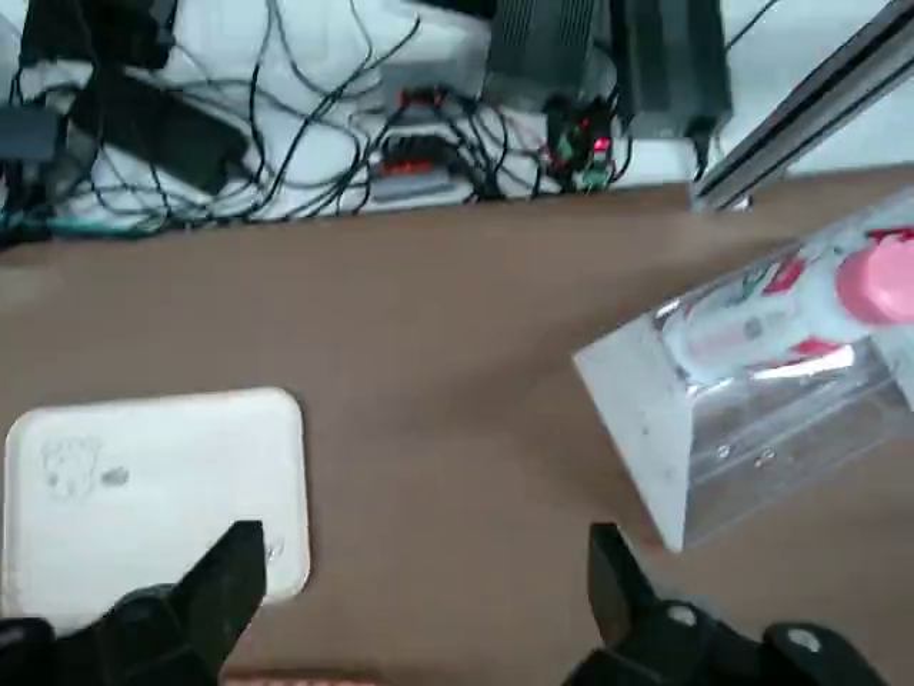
Q: Exercise: find the lateral displacement from the fingertips to the bottle. In inches, please. Round it.
A: right: 7 inches
Q: Distance between end-effector fingertips and the cap (inches)? Round it.
A: about 10 inches
Q: Question for the scene: gripper goes 3 inches ahead in its facing direction — is the bottle still beyond it?
A: yep
